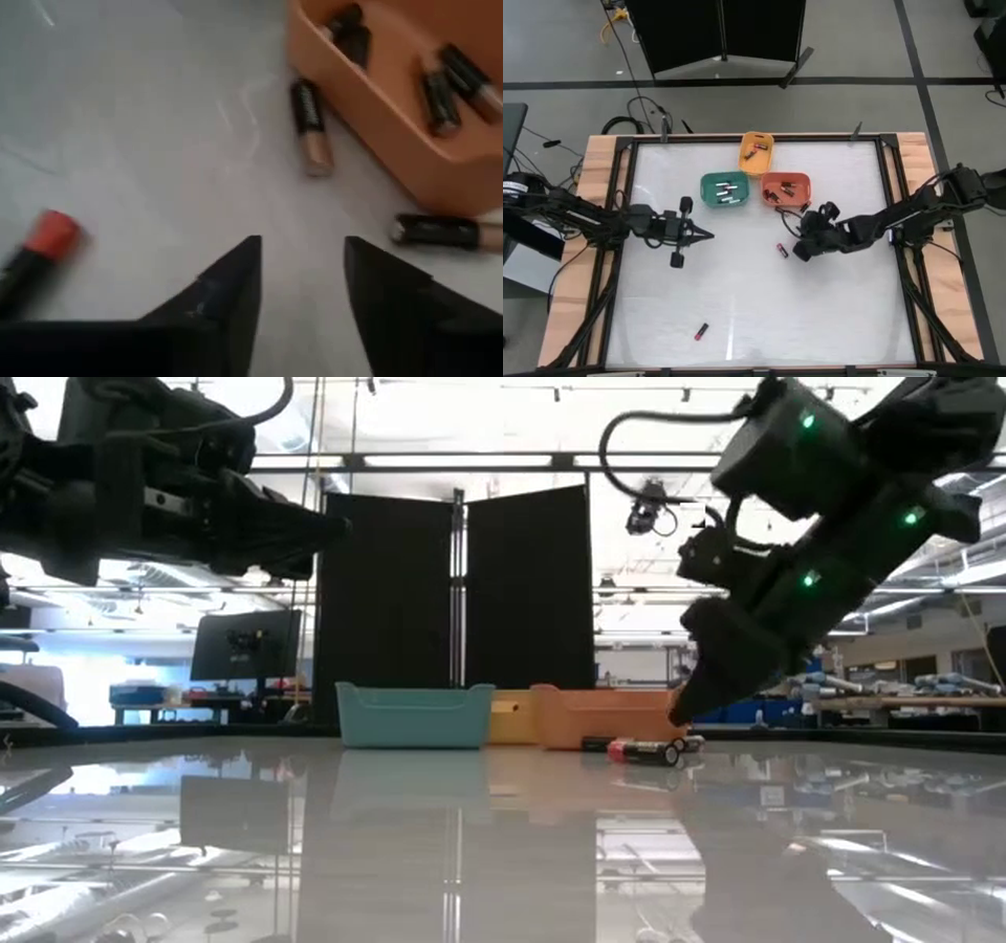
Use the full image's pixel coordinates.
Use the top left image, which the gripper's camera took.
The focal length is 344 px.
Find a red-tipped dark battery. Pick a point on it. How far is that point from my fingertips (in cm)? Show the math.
Where the fingertips would meet: pixel (301, 248), depth ≈ 10.9 cm
Red-tipped dark battery: pixel (25, 262), depth ≈ 11.8 cm
Forward = object depth - fingertip depth = 11.8 - 10.9 = 0.9 cm
Right of the fingertips ≈ -9.5 cm
Down from the fingertips ≈ 0.7 cm
Distance = sqrt(forward^2 + right^2 + down^2) = sqrt(0.9^2 + (-9.5)^2 + 0.7^2) = 9.6 cm
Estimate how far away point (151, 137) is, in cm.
16.1
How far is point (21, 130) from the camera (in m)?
0.155
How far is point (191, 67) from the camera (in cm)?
18.4
